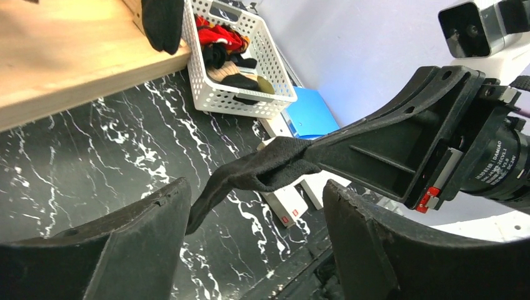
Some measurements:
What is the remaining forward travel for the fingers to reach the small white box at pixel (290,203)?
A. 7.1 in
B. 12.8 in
A
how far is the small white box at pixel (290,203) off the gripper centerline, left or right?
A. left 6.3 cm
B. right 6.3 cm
B
